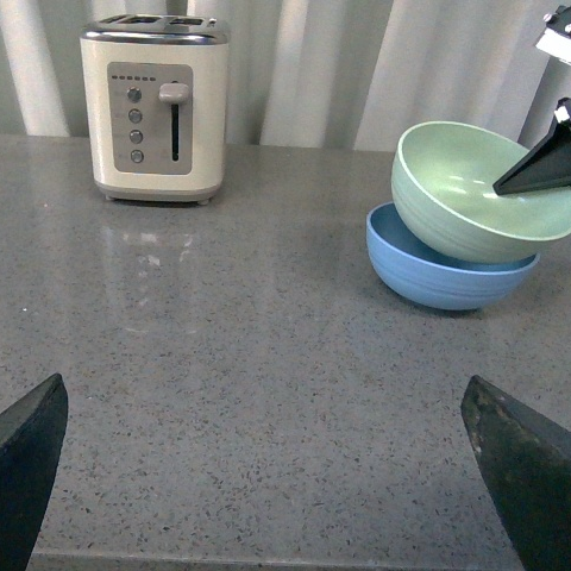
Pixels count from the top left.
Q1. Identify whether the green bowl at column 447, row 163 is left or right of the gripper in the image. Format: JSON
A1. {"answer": "right"}

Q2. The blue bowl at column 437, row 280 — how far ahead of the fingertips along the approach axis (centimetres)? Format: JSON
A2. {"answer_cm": 23.0}

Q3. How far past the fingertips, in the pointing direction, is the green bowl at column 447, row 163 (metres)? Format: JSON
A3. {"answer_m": 0.351}

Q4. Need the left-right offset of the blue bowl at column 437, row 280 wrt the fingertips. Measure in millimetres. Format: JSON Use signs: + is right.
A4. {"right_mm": 155}

